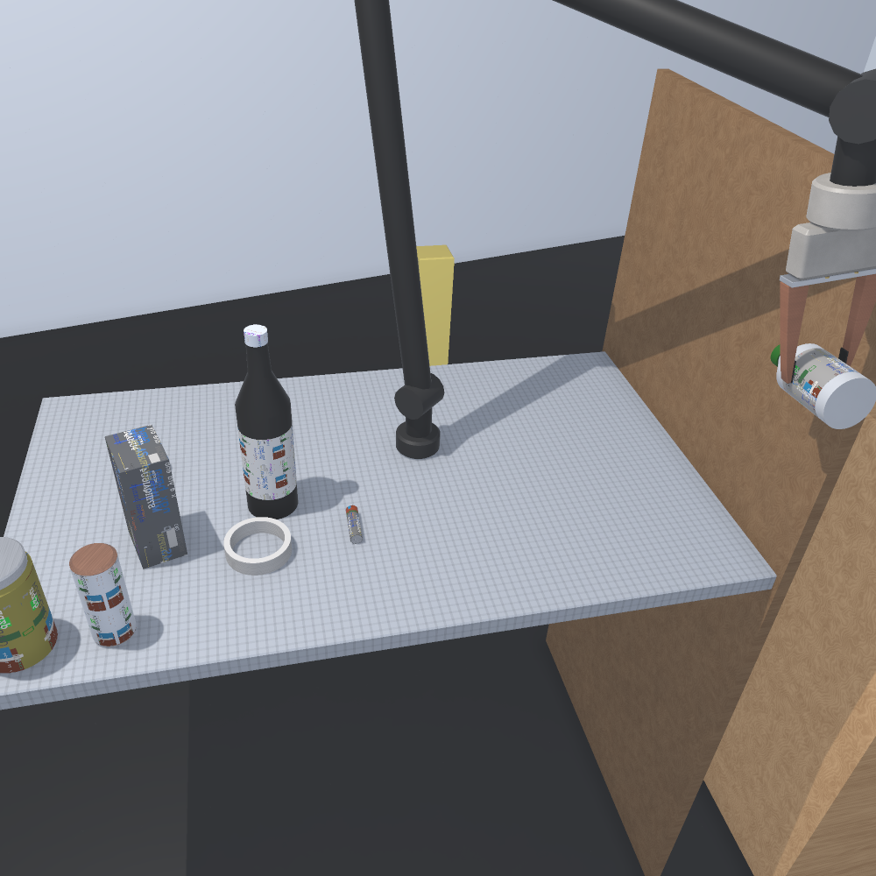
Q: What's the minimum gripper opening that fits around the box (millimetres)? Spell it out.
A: sixty-six millimetres
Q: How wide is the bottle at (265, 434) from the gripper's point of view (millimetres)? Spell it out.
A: seventy-four millimetres
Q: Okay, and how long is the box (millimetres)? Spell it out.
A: one hundred ninety-one millimetres
